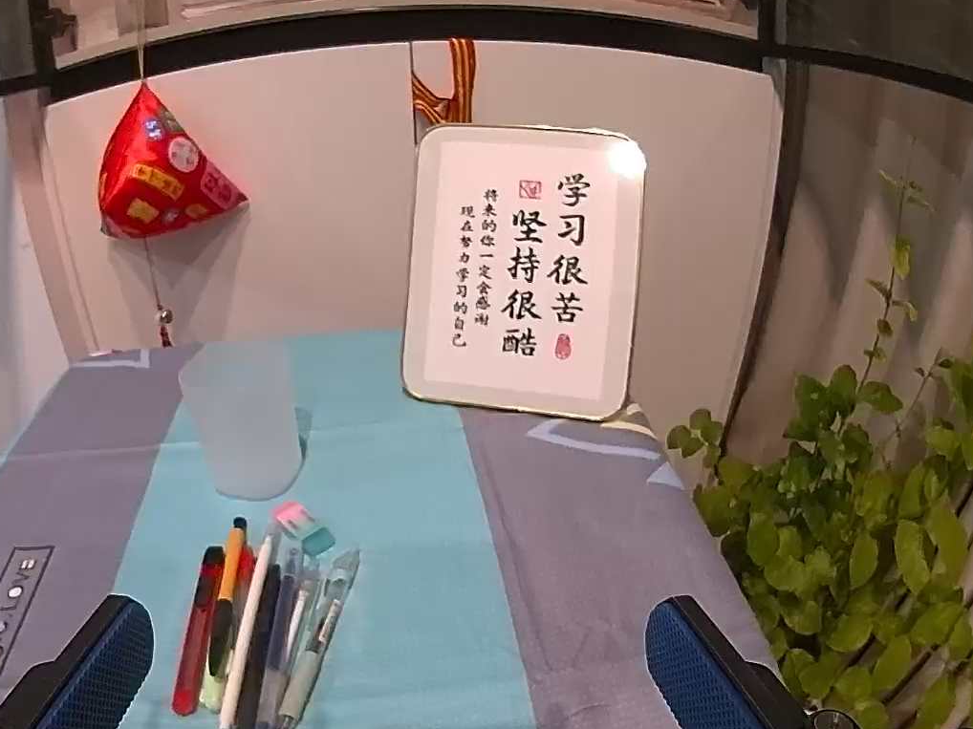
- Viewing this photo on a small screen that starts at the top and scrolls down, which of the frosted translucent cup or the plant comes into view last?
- The plant
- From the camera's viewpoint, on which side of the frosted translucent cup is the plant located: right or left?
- Right
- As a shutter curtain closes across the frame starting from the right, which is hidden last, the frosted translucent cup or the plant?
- The frosted translucent cup
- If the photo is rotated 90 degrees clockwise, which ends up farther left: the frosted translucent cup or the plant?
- The plant
